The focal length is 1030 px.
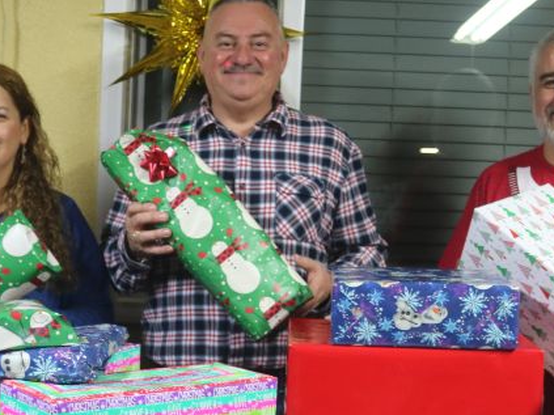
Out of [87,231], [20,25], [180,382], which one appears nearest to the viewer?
[180,382]

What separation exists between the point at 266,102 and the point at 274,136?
3.5 inches

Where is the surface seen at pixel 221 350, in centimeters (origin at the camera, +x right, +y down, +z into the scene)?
(-13, 33, 237)

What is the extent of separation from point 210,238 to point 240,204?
0.41 feet

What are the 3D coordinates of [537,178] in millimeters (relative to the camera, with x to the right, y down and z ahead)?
(626, -68, 2561)

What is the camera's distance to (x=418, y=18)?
3155 mm

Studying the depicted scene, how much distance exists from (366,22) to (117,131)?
32.1 inches

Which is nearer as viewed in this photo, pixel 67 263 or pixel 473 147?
pixel 67 263

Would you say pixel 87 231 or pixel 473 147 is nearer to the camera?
pixel 87 231

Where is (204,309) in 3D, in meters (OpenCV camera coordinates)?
(-0.17, 0.24, 2.37)

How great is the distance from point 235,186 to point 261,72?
0.28m

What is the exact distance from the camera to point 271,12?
2.52 m

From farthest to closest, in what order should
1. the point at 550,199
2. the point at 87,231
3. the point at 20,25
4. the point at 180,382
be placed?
the point at 20,25
the point at 87,231
the point at 550,199
the point at 180,382

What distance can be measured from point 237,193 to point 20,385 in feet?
3.76

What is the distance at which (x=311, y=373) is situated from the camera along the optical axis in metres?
1.71

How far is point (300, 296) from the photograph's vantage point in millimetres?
2101

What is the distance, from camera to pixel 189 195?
6.90 feet

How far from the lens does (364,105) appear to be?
10.3 ft

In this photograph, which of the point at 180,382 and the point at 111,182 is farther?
the point at 111,182

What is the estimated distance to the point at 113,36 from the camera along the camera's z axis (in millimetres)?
2987

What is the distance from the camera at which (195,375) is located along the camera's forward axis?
1.54m

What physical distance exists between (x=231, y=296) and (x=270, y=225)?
376mm

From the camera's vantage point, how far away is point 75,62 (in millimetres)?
2994
